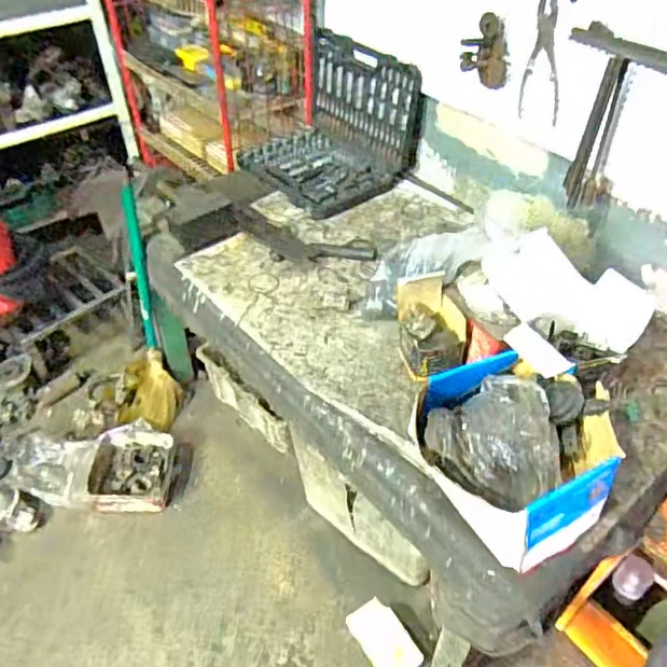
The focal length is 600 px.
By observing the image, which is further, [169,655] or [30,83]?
[30,83]

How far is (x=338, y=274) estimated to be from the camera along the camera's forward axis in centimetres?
137.7

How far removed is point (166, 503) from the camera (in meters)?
1.560

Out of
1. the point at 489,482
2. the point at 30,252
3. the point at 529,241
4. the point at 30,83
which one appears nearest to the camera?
the point at 489,482

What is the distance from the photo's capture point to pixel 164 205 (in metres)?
1.495

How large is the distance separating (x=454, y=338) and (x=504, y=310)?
4.50 inches

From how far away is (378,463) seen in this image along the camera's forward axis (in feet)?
3.398

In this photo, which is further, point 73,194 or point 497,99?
point 73,194

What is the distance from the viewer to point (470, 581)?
92.7cm

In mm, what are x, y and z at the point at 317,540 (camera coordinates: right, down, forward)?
(-40, 521, 1509)

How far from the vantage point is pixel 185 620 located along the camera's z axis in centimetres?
138.2

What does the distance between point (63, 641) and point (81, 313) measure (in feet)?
3.056

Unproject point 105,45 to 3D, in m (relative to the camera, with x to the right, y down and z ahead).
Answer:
(-0.775, -0.978, 2.078)

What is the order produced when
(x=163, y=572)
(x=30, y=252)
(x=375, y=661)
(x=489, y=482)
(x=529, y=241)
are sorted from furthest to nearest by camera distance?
1. (x=30, y=252)
2. (x=163, y=572)
3. (x=375, y=661)
4. (x=529, y=241)
5. (x=489, y=482)

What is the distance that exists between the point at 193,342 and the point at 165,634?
743 mm

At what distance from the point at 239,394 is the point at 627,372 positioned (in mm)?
906

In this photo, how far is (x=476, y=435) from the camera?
2.834 feet

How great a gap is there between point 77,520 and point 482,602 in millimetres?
1061

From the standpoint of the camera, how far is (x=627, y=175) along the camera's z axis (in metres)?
1.217

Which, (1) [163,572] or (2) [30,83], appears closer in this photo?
(1) [163,572]

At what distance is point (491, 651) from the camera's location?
0.969 meters

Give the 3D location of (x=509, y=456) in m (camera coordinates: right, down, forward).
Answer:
(0.256, 0.179, 0.866)

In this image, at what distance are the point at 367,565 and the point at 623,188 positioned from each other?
3.386 ft
